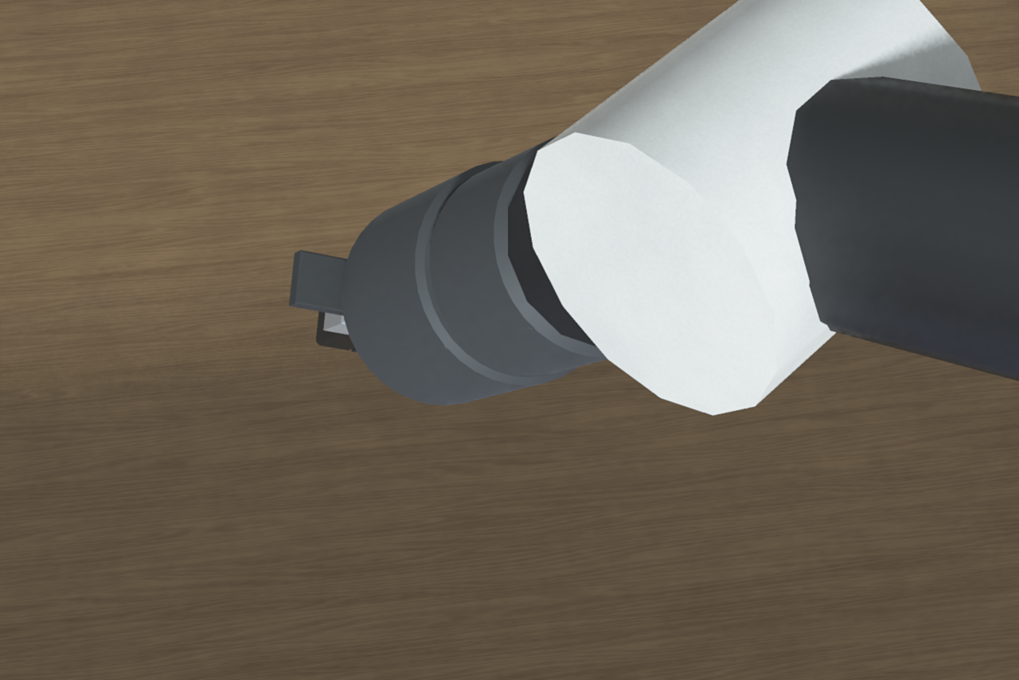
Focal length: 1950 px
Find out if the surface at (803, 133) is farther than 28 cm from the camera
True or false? true
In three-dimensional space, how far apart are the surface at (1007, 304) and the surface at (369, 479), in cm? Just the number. 154.9
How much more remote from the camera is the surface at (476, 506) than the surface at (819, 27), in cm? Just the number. 145.3
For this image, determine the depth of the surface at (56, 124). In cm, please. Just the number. 218.6
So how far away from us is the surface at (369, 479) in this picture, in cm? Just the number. 188.4
